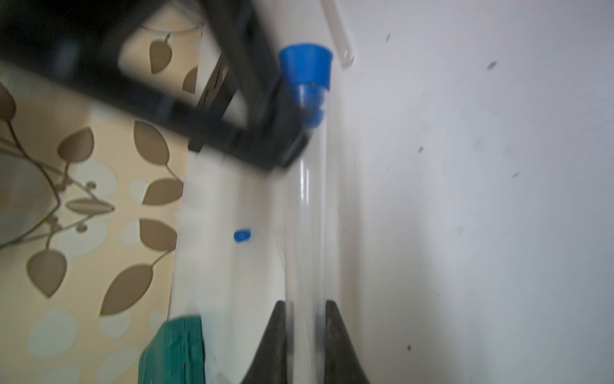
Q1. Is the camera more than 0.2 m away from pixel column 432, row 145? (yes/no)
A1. no

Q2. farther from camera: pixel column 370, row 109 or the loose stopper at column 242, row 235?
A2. the loose stopper at column 242, row 235

